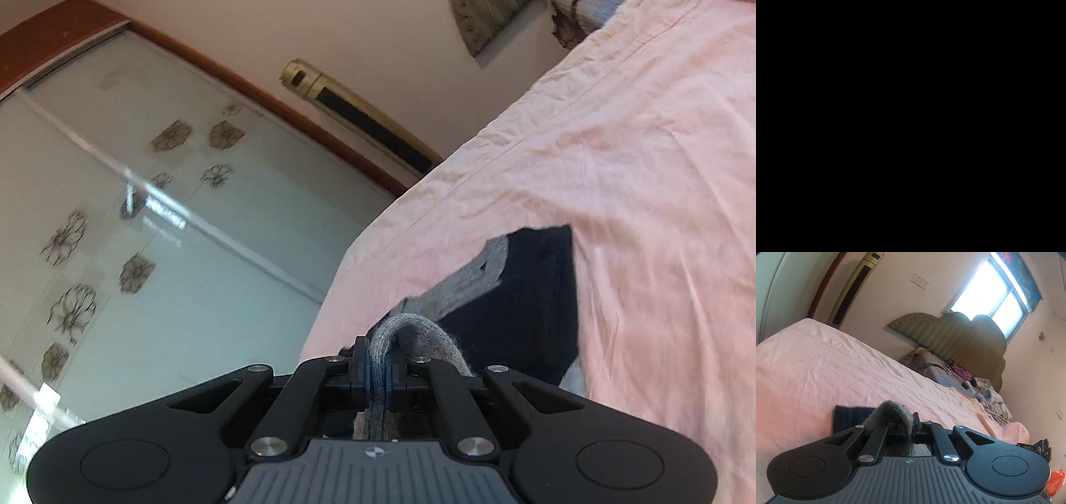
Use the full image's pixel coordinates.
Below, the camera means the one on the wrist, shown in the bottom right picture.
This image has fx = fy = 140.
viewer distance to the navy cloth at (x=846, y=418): 0.267m
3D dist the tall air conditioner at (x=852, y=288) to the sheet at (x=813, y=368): 0.863m
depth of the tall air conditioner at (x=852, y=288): 0.851m
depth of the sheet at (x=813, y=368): 0.307m
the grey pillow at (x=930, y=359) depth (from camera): 1.270m
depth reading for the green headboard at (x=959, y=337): 1.467m
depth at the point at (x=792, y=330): 0.341m
